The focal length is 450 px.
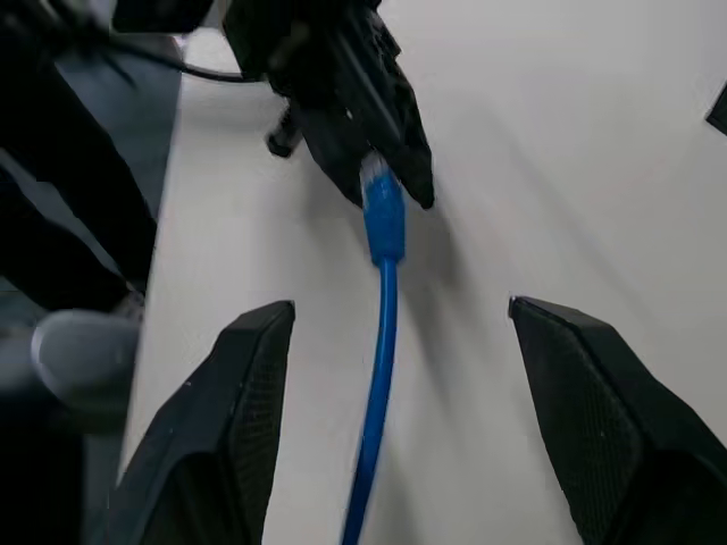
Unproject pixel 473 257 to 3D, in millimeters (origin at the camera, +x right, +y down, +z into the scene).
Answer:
(52, -7, 201)

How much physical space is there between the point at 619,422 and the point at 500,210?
0.164m

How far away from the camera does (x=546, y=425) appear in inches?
3.29

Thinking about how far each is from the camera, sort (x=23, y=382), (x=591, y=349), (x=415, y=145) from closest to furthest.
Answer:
(x=591, y=349) < (x=415, y=145) < (x=23, y=382)

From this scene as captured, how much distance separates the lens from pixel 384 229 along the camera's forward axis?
127mm

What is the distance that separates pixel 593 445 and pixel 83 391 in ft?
1.264

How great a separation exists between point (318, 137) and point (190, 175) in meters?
0.130

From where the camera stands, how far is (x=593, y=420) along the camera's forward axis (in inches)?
2.66

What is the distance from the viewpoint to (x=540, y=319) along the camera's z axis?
8.8 cm

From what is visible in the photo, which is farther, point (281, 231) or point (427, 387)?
point (281, 231)

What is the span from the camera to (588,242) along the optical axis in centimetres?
19.7

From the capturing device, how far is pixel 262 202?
241 mm

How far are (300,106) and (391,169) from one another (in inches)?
2.17

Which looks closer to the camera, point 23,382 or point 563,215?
point 563,215

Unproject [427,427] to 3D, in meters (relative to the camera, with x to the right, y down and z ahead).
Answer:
(0.025, 0.054, 0.157)

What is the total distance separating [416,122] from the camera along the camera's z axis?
0.141m

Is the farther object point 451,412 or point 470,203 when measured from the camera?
point 470,203

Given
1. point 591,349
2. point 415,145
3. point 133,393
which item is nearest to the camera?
point 591,349

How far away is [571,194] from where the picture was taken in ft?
0.704

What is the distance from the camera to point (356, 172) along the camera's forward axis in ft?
0.518

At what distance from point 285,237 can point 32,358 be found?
0.251m

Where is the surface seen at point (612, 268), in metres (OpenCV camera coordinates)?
(0.108, -0.002, 0.188)

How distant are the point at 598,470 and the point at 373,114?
11.4 centimetres
